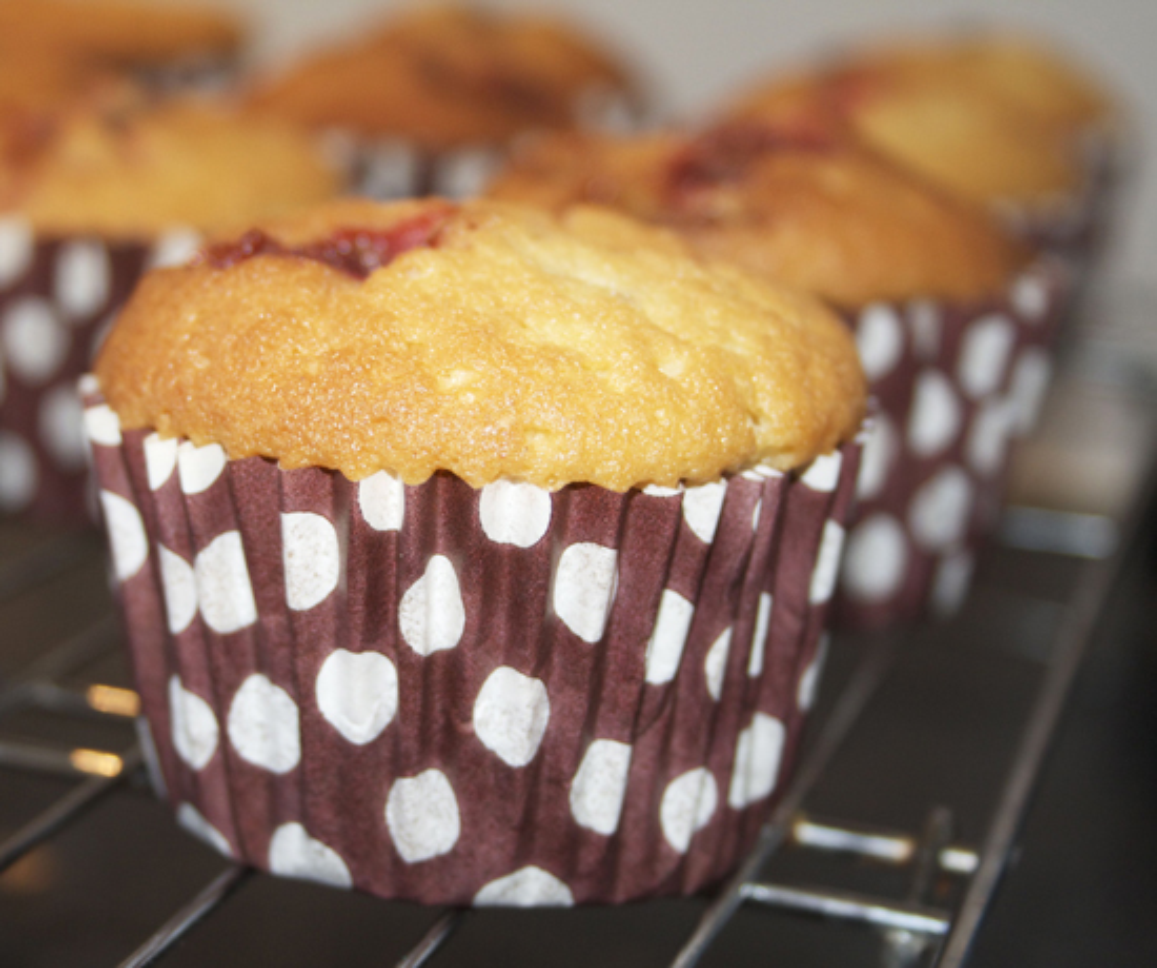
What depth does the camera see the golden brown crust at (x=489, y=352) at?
19.3 cm.
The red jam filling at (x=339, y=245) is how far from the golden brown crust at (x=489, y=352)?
They're about 2.4 cm apart.
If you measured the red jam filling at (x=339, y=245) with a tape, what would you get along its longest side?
Best guess, 2.3 cm.
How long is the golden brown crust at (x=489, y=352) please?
Approximately 6.9 cm.
